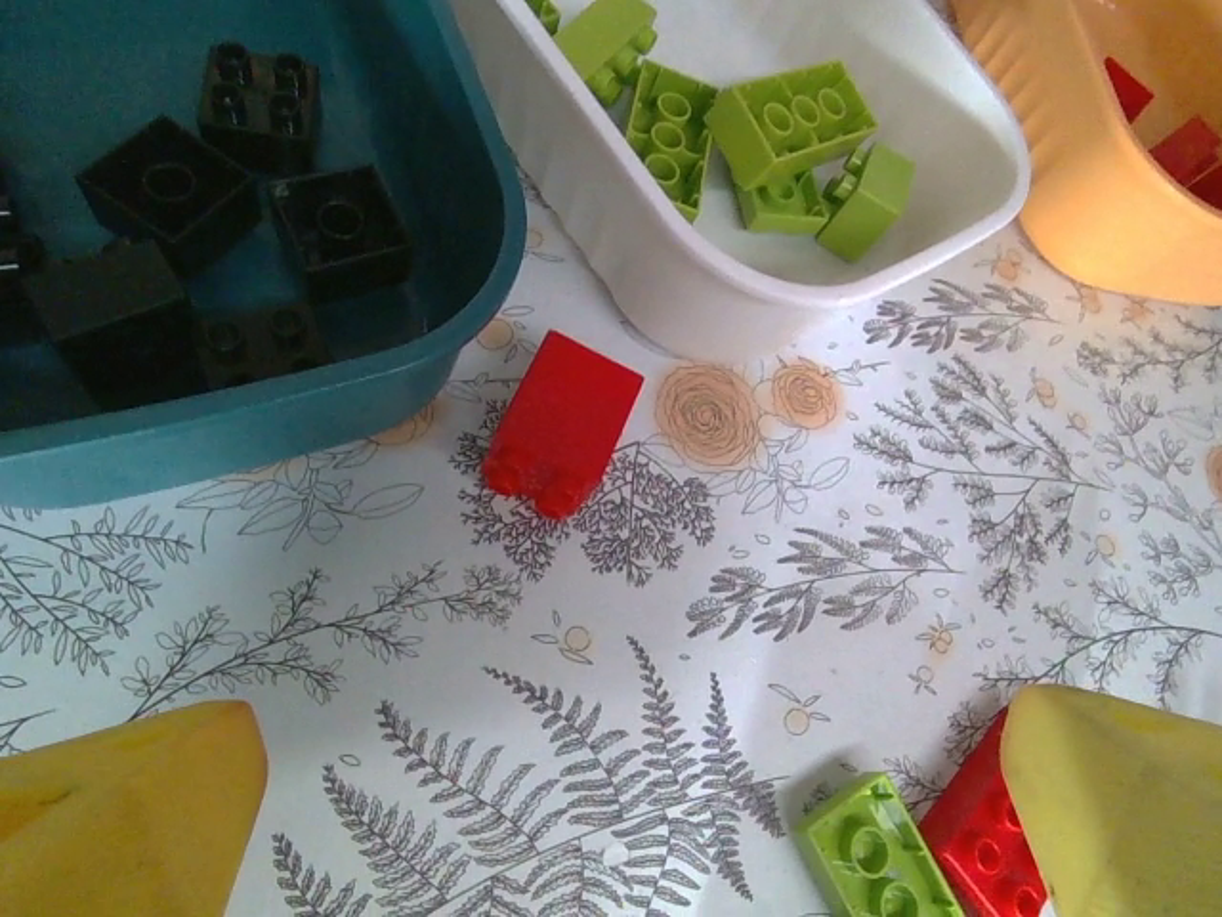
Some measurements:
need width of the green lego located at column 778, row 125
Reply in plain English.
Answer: 1.4 inches wide.
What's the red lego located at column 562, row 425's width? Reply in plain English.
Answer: Approximately 1.2 inches.
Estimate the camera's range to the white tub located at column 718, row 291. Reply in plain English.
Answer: Its depth is about 8.3 inches.
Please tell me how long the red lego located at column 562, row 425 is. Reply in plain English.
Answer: That's around 1.8 inches.
